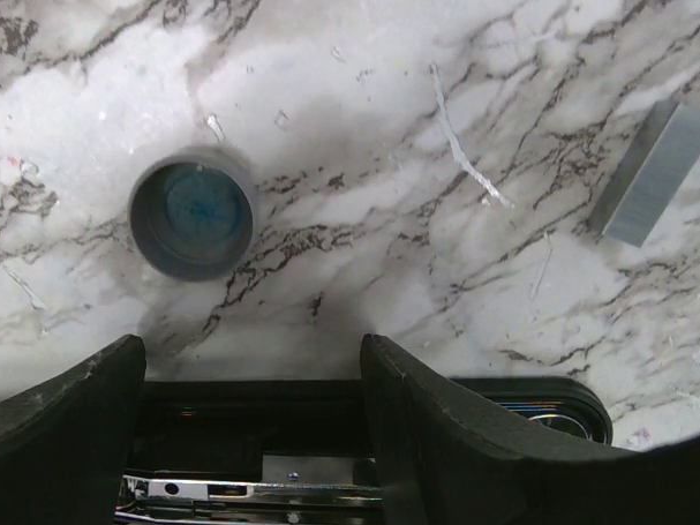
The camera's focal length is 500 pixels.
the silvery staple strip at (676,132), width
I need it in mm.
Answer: 15 mm
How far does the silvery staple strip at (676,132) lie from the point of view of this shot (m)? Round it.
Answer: 0.12 m
